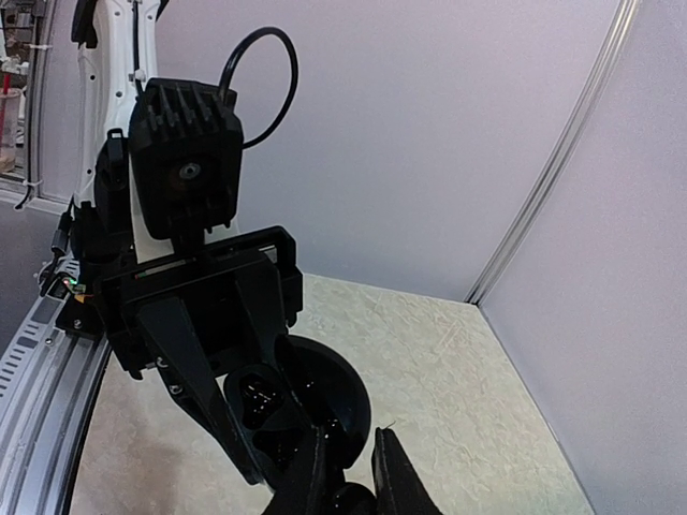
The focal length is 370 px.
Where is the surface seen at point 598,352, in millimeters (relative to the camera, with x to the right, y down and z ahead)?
(442, 168, 520)

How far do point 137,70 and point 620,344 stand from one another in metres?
0.749

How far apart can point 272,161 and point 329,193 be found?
12.3 cm

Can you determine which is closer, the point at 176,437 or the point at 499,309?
the point at 176,437

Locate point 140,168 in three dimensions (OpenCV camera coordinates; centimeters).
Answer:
(-6.1, -2.6, 9.5)

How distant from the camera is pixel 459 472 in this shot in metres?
0.420

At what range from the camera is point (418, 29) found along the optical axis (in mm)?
531

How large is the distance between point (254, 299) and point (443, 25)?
1.984 ft

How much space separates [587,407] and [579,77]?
0.654 metres

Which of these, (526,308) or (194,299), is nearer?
(194,299)

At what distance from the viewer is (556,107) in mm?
639

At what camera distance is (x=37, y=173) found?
1.701ft

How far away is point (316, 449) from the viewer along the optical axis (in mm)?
78

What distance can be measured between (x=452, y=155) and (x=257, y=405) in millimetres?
658

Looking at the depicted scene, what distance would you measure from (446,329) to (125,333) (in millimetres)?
640

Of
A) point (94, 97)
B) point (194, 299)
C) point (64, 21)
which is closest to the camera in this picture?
point (194, 299)

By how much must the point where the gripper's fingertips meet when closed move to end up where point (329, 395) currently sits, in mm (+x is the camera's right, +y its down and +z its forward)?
(-6, -11, 10)

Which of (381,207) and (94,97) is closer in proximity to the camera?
(94,97)

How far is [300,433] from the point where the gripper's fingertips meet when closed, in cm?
1.6

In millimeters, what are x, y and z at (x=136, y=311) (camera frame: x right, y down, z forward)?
(-85, 23, 132)

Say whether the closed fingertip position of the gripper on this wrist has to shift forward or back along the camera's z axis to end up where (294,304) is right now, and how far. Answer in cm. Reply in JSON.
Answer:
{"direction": "forward", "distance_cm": 10.0}

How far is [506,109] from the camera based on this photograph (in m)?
0.631

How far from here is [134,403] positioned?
1.127 feet

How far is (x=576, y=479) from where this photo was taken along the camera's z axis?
0.466 m

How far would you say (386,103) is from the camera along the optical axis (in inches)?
23.56

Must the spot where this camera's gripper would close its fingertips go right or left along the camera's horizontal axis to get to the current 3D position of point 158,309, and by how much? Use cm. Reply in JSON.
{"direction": "left", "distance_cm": 7.5}

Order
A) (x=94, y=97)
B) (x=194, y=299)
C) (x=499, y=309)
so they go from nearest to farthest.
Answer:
(x=194, y=299), (x=94, y=97), (x=499, y=309)
